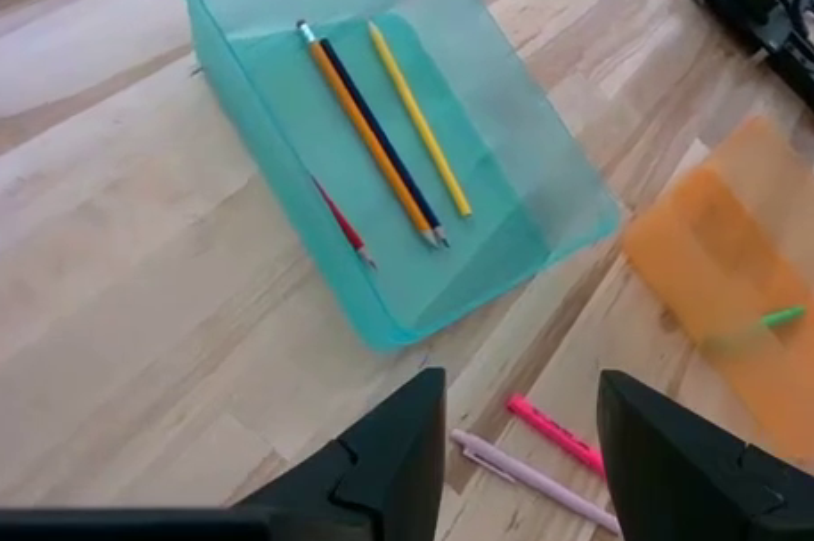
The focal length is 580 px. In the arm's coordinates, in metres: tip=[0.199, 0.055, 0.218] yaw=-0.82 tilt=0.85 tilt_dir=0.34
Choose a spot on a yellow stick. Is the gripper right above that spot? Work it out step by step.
Yellow stick: pixel (374, 32)
Where the gripper would land: (317, 495)
Error right in the image ≈ 0.006 m
Error up in the image ≈ 0.331 m
Image right, in the arm's axes = (cos(yaw), sin(yaw)) = (cos(-0.82), sin(-0.82)) = (0.682, -0.731)
Image up, in the arm's axes = (-sin(yaw), cos(yaw)) = (0.731, 0.682)
Move = error right × image right + error up × image up = 0.006 × (0.682, -0.731) + 0.331 × (0.731, 0.682) = (0.246, 0.221) m
Target = tip + move = (0.199, 0.055) + (0.246, 0.221) = (0.445, 0.276) m
Length of the move = √(0.246² + 0.221²) = 0.331 m
Lined up (within 0.02 m)? 0.331 ≥ 0.02, so no
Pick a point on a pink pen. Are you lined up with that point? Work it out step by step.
Pink pen: pixel (537, 419)
Where the gripper would land: (317, 495)
Error right in the image ≈ 0.136 m
Error up in the image ≈ 0.051 m
Image right, in the arm's axes = (cos(yaw), sin(yaw)) = (cos(-0.82), sin(-0.82)) = (0.682, -0.731)
Image up, in the arm's axes = (-sin(yaw), cos(yaw)) = (0.731, 0.682)
Move = error right × image right + error up × image up = 0.136 × (0.682, -0.731) + 0.051 × (0.731, 0.682) = (0.130, -0.065) m
Target = tip + move = (0.199, 0.055) + (0.130, -0.065) = (0.329, -0.010) m
Length of the move = √(0.130² + (-0.065)²) = 0.145 m
Lined up (within 0.02 m)? 0.145 ≥ 0.02, so no
